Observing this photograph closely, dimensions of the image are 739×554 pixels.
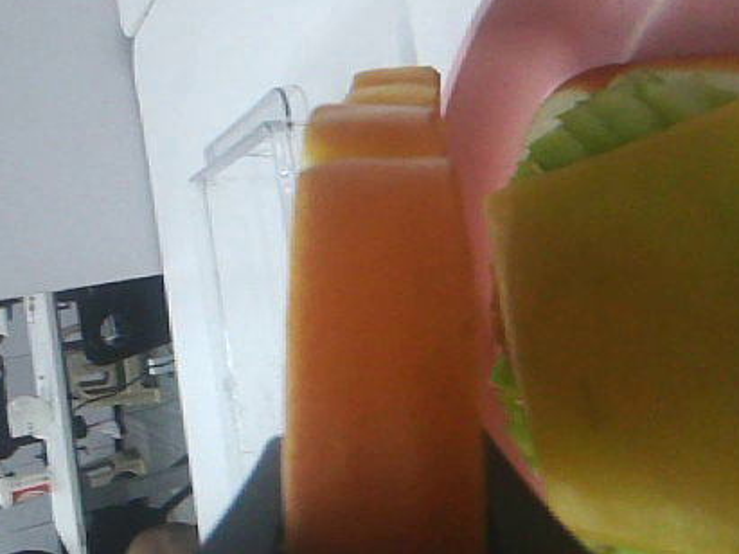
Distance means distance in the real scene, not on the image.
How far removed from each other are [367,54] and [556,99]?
0.151m

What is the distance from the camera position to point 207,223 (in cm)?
41.7

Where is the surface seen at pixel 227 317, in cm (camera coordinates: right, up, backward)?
(-6.6, -1.9, -41.9)

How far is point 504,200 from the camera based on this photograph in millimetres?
210

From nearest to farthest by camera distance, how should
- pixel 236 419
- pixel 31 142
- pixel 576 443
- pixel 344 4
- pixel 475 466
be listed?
pixel 475 466 < pixel 576 443 < pixel 344 4 < pixel 236 419 < pixel 31 142

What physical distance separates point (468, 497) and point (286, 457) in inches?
0.69

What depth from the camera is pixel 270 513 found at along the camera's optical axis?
94mm

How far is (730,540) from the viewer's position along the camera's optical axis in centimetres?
16.5

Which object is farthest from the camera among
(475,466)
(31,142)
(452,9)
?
(31,142)

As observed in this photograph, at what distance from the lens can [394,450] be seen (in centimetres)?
8.2

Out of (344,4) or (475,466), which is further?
(344,4)

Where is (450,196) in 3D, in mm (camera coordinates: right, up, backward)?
(8, 8, -89)

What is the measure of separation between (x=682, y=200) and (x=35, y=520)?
363.0 cm

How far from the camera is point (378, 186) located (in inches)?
3.51

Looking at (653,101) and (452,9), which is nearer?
(653,101)

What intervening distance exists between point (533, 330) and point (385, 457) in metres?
0.129

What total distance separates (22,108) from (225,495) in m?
0.342

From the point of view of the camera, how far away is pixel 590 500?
0.200 metres

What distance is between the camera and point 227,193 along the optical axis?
0.419 meters

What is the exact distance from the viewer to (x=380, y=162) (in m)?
0.093

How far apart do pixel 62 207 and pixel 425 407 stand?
26.94 inches

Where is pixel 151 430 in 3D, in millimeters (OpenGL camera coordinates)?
(-906, -640, -3753)

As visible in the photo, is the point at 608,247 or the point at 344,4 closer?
the point at 608,247
